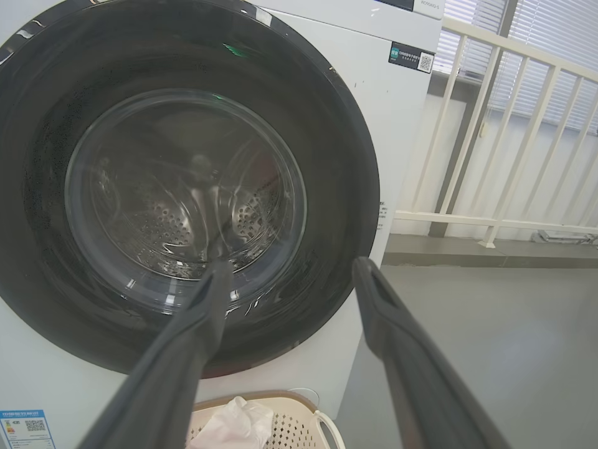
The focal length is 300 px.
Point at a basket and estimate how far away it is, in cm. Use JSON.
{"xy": [298, 420], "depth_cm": 55.4}
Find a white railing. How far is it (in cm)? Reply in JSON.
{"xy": [594, 217], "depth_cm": 181.5}
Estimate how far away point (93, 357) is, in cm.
41.3
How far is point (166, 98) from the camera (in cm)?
35.5
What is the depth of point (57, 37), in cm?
28.0
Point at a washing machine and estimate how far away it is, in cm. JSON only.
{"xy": [146, 138], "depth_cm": 38.2}
